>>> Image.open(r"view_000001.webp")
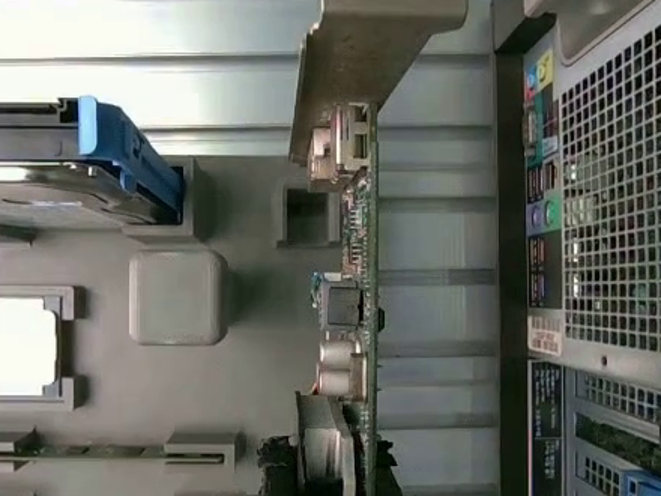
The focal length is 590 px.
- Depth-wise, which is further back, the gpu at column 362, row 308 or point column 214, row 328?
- Point column 214, row 328 is further.
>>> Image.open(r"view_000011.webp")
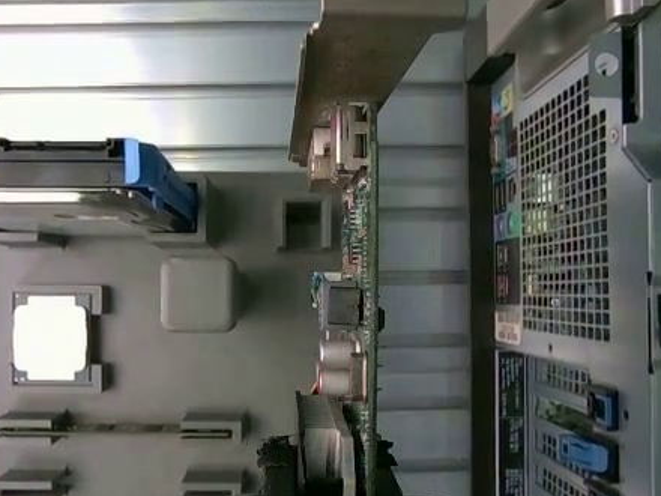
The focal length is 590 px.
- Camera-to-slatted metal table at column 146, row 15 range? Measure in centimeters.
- 37.8 centimeters or so.
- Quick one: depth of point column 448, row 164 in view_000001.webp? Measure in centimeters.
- Approximately 33.3 centimeters.
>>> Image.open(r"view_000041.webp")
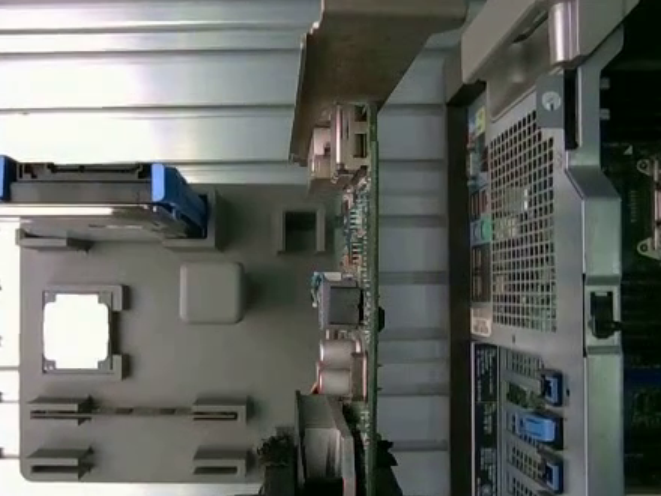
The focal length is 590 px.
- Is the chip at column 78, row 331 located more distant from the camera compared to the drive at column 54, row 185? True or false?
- True.
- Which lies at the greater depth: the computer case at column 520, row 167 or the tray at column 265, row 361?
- Looks like the tray.
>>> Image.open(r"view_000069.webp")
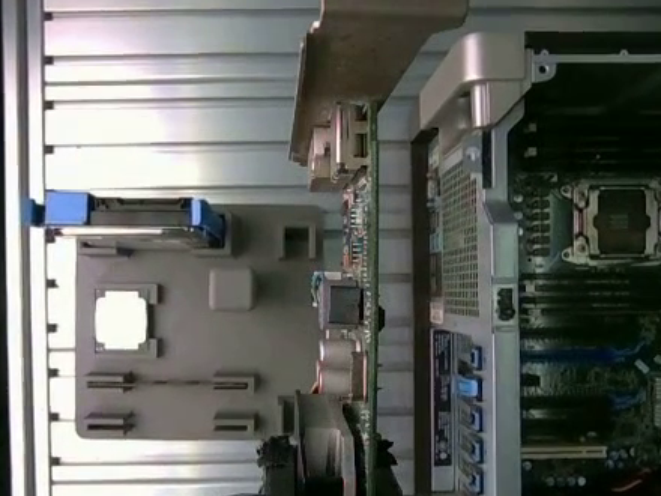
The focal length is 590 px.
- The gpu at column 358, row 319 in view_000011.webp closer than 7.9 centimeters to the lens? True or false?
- False.
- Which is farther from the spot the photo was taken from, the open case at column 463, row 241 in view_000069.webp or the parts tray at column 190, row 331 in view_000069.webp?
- The parts tray is further away.
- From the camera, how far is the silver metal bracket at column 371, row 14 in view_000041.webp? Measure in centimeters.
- Estimated at 10.4 centimeters.
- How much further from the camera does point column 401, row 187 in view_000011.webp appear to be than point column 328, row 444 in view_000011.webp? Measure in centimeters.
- Depth difference is 25.3 centimeters.
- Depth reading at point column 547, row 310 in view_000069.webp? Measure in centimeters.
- 51.9 centimeters.
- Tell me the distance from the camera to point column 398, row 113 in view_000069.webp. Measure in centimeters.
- 54.3 centimeters, roughly.
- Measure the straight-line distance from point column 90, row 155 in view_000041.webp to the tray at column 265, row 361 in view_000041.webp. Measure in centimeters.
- That's roughly 19.1 centimeters.
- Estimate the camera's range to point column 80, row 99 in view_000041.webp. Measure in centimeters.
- I'd estimate 41.6 centimeters.
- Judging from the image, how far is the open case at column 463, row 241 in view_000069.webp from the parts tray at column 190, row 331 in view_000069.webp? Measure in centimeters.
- Just about 24.6 centimeters.
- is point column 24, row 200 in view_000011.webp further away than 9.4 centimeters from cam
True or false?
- True.
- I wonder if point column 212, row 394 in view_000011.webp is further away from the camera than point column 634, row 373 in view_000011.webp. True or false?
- True.
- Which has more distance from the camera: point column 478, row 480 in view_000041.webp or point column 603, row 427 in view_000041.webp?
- Point column 478, row 480 in view_000041.webp is more distant.
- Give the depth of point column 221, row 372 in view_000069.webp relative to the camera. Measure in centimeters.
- The camera is 51.0 centimeters from point column 221, row 372 in view_000069.webp.
